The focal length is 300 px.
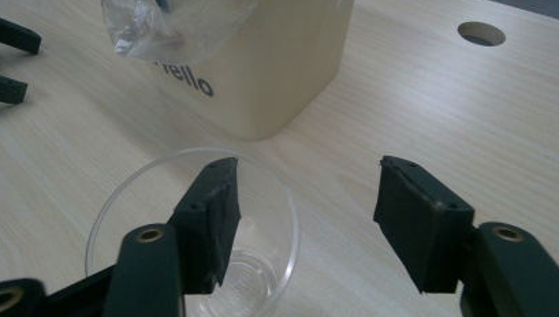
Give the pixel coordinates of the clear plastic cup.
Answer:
(256, 235)

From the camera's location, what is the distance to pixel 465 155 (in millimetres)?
231

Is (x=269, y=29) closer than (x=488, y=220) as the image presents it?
Yes

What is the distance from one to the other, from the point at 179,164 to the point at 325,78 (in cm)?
14.8

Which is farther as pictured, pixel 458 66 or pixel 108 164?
pixel 458 66

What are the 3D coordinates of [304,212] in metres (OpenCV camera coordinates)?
(0.017, 0.037, 0.206)

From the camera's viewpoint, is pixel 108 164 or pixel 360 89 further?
pixel 360 89

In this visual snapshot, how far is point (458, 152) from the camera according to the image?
0.763ft

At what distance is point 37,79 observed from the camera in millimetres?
295

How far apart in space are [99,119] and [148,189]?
0.312ft

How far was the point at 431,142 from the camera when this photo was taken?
0.782 feet

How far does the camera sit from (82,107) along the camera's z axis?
27.1 centimetres

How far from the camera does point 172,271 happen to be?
0.183ft

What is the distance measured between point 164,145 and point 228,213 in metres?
0.176

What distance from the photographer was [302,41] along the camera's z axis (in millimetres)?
200

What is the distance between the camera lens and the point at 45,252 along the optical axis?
194 mm

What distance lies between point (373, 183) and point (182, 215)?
0.174 m

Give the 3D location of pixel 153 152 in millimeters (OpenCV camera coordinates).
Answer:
(-101, -5, 240)
